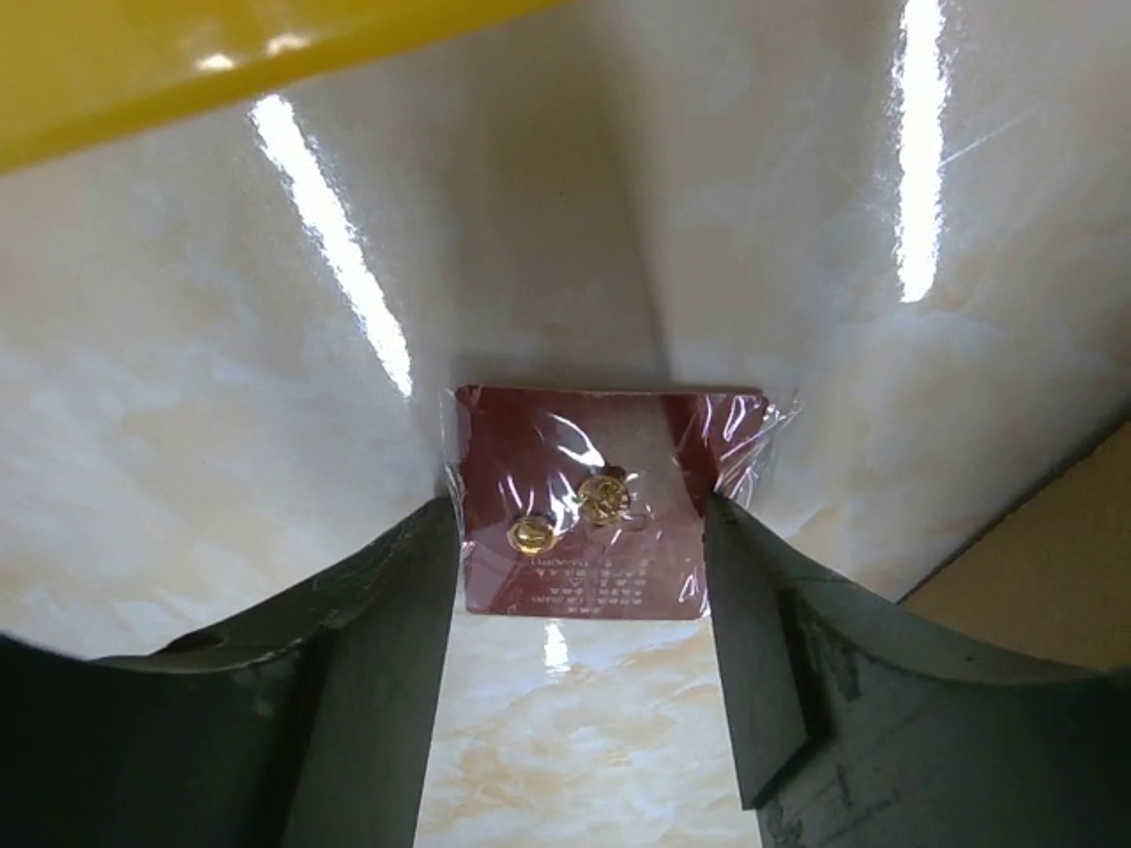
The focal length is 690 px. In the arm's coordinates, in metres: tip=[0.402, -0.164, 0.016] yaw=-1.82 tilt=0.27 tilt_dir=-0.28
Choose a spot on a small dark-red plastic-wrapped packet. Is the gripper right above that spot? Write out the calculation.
Small dark-red plastic-wrapped packet: pixel (601, 467)
Going straight down, the gripper lands at: (578, 513)
Gap right in the picture ≈ 0.004 m
Gap up in the picture ≈ 0.016 m
Picture right, in the arm's axes = (cos(yaw), sin(yaw)) = (cos(-1.82), sin(-1.82)) = (-0.247, -0.969)
Picture up, in the arm's axes = (-sin(yaw), cos(yaw)) = (0.969, -0.247)
Move = gap right × picture right + gap up × picture up = 0.004 × (-0.247, -0.969) + 0.016 × (0.969, -0.247) = (0.015, -0.008) m
New position = tip + move = (0.402, -0.164) + (0.015, -0.008) = (0.417, -0.172) m
Distance to move = √(0.015² + (-0.008)²) = 0.017 m
Lined up (within 0.02 m)? 0.017 < 0.02, so yes
